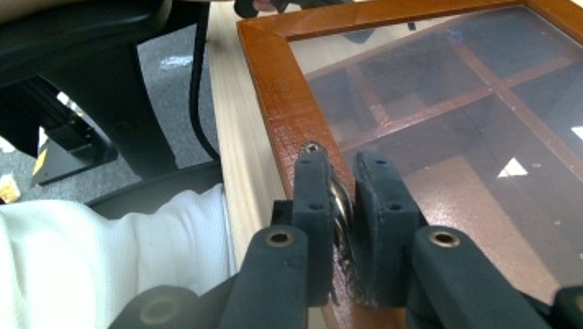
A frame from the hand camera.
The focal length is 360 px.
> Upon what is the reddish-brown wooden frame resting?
The reddish-brown wooden frame is resting on the light wooden table.
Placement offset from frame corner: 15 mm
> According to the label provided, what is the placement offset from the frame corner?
The placement offset from the frame corner is 15 mm.
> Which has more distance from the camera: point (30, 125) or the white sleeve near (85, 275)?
point (30, 125)
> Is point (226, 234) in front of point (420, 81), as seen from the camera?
No
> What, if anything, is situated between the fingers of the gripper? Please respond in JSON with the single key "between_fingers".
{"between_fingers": "a shiny metal object"}
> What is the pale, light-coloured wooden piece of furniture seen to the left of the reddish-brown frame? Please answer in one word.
Table
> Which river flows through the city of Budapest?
The Danube
